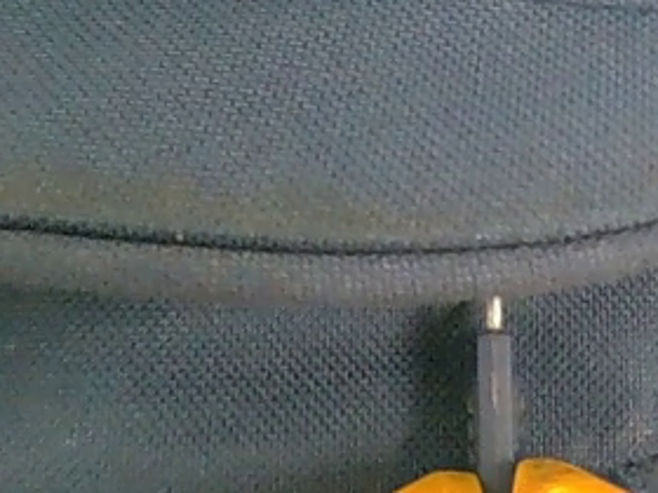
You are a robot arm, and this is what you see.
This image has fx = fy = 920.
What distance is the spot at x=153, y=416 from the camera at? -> 0.108 m
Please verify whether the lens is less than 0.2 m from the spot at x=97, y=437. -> yes
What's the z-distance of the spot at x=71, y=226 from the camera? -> 0.092 m
